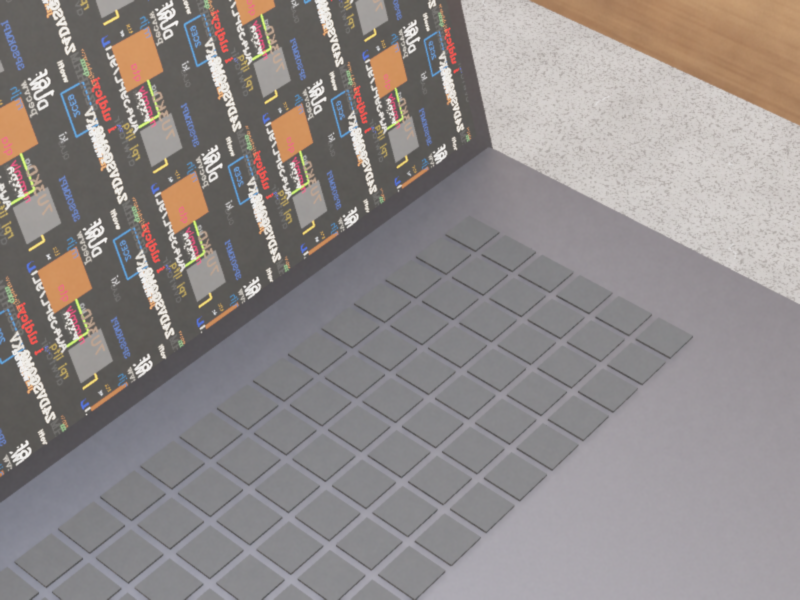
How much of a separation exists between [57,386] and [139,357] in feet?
0.119

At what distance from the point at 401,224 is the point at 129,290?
13.8 centimetres

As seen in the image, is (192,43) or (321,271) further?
(321,271)

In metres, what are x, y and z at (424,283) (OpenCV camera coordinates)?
(0.010, -0.007, 0.650)

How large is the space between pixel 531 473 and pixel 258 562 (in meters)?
0.103

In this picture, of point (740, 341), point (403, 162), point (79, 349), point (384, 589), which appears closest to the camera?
point (384, 589)

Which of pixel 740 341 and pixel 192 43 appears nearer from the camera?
pixel 192 43

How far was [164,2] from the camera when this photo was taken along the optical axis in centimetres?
57.2

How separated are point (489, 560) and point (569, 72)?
0.314 m

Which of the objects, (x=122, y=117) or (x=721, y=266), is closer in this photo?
(x=122, y=117)

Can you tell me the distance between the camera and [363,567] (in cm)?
54.4

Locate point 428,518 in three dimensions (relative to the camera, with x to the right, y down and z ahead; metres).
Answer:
(0.010, 0.075, 0.560)

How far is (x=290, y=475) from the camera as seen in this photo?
1.879 feet

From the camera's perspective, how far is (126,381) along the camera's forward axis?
593 millimetres

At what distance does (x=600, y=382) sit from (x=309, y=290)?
0.122 m

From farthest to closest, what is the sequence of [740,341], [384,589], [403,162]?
[403,162] > [740,341] > [384,589]

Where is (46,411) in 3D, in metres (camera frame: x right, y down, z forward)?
(-0.124, 0.039, 0.569)

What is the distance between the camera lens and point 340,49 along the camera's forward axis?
640mm

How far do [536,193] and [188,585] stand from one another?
24.8 cm

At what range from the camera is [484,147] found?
0.717 m

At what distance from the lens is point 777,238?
695mm

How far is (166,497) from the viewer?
0.565 meters

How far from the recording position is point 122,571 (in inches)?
21.26
